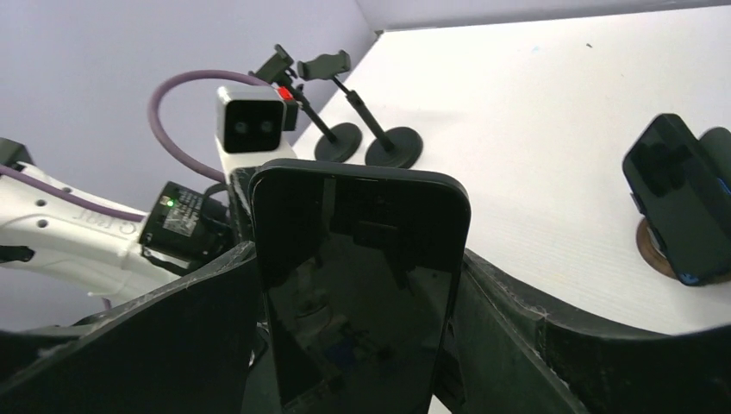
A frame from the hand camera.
Question: What's the distance to pixel (58,187) from the camera position?
Answer: 33.3 centimetres

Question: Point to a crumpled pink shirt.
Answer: not in the image

Question: hey which is further back, pixel (57,312) or pixel (660,242)
Answer: pixel (57,312)

Question: Find a phone and give the pixel.
Answer: (359,285)

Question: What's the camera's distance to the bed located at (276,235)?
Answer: not in view

